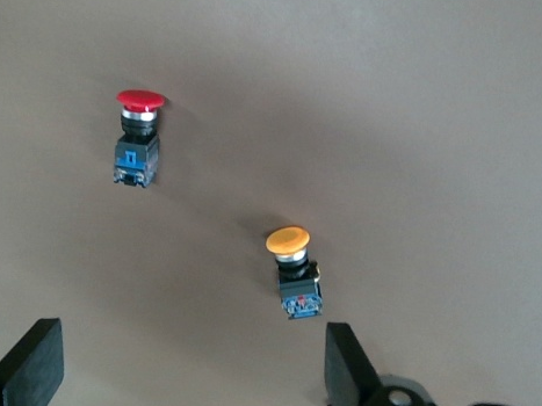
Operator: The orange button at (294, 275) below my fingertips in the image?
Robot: No.
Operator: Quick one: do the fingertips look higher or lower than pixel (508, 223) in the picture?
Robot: Lower.
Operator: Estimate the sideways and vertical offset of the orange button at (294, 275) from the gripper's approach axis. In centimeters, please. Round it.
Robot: Right by 7 cm, then down by 6 cm.
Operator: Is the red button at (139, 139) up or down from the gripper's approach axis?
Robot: Up.
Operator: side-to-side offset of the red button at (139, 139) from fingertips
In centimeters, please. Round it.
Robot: Left by 6 cm.
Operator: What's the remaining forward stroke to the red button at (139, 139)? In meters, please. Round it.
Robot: 0.22 m.
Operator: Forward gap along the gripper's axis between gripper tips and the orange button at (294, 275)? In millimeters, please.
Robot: 230 mm.
